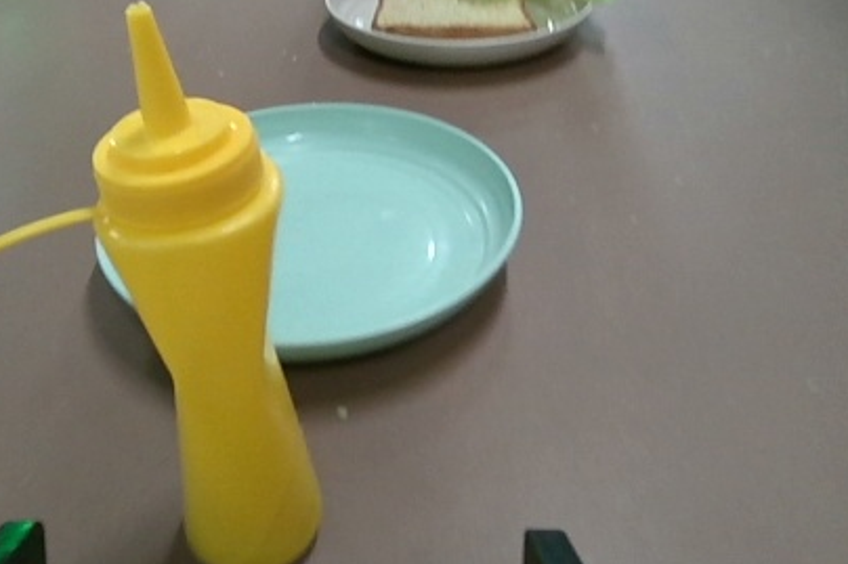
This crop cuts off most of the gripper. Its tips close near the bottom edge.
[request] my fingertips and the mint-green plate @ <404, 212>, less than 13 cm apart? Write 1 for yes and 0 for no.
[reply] 0
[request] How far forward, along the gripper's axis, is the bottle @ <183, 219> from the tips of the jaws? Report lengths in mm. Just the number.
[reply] 7
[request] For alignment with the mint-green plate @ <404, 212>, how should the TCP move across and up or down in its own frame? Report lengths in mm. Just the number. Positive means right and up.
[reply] (43, 49)
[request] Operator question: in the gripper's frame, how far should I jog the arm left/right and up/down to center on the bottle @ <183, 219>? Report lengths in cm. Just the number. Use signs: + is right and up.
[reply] (-2.2, 6.5)
